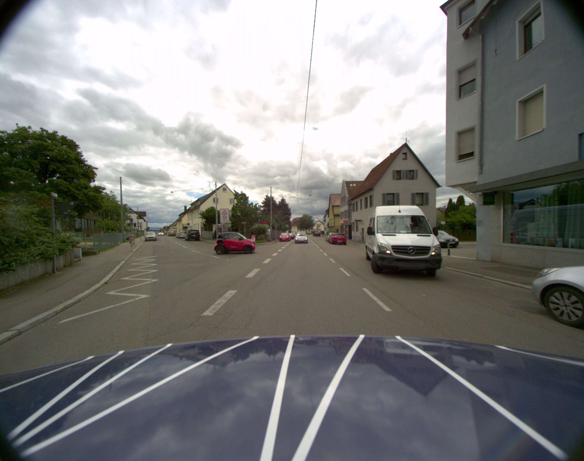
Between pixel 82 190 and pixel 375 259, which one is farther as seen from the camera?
pixel 82 190

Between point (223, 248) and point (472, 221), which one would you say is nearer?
point (223, 248)

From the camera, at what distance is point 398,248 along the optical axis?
6.33m

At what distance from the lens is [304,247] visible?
2049 centimetres

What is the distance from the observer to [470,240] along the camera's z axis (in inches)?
866

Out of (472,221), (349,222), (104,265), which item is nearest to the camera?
(104,265)

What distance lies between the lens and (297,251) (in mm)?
16231

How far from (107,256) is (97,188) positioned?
9.03 m

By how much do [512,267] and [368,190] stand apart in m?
18.0

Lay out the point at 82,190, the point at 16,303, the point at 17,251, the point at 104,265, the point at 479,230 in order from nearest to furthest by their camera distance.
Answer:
1. the point at 16,303
2. the point at 17,251
3. the point at 479,230
4. the point at 104,265
5. the point at 82,190

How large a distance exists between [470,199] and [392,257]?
7.19 metres

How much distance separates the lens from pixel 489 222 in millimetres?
9245

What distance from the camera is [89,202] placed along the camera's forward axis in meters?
20.1

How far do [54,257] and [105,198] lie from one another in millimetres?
14839

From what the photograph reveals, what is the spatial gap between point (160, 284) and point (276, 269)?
4.23m

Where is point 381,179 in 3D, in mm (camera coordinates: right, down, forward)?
(10297, -6142, 23825)

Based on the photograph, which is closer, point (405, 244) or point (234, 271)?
point (405, 244)

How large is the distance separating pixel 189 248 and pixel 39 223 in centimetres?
1363

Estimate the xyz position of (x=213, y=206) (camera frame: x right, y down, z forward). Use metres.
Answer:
(-14.40, -4.70, 36.94)

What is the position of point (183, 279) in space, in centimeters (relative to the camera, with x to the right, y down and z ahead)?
(-409, 173, 763)

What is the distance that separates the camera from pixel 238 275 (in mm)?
7857

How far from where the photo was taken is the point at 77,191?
18.0 meters

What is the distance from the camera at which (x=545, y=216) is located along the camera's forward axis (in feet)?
24.4
